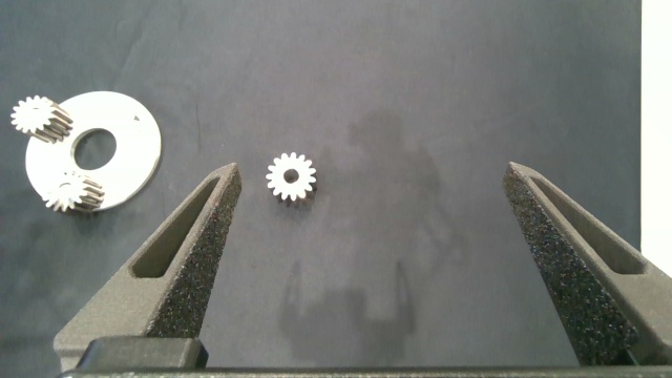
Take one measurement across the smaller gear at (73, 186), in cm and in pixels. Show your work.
Real span: about 3.8 cm
Edges: (73, 172), (73, 209)
Span in the image = 209 - 172 = 37 px
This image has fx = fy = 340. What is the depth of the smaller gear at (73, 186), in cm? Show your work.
Depth = focal length * real span / span in the image = 340 * 3.8 / 37 = 34.9 cm
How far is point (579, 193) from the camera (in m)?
0.377
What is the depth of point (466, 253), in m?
0.357
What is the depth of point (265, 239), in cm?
35.6
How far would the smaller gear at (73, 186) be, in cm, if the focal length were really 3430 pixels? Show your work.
Depth = focal length * real span / span in the image = 3430 * 3.8 / 37 = 352.3 cm
